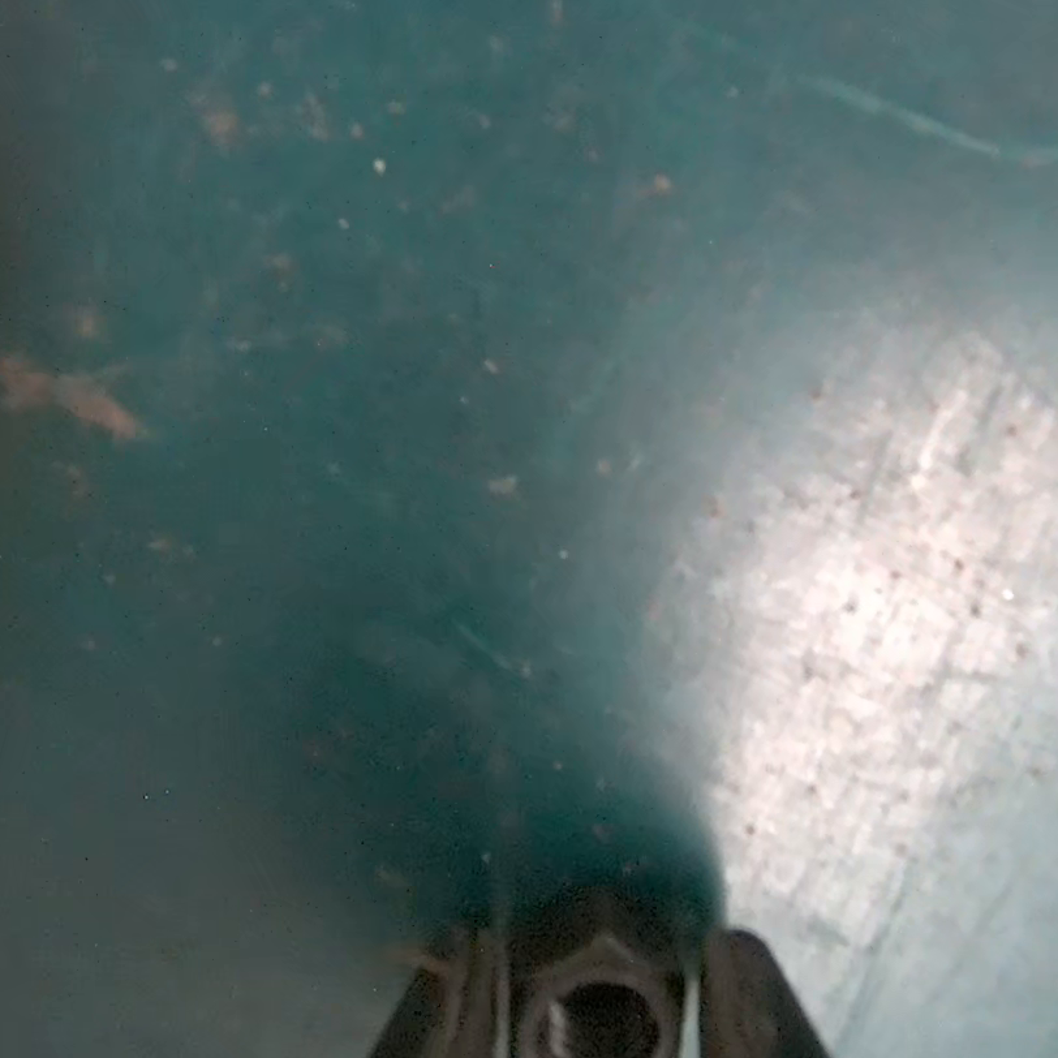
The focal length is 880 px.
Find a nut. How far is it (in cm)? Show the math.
Pixel: (593, 953)
Edges: (510, 1000), (684, 1000)
Apparent size = 684 - 510 = 174 px
Physical size: about 1.8 cm
Depth = focal length * physical size / apparent size = 880 * 1.8 / 174 = 9.1 cm
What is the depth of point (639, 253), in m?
0.080
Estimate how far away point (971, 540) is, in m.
0.089
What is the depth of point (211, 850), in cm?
8.8
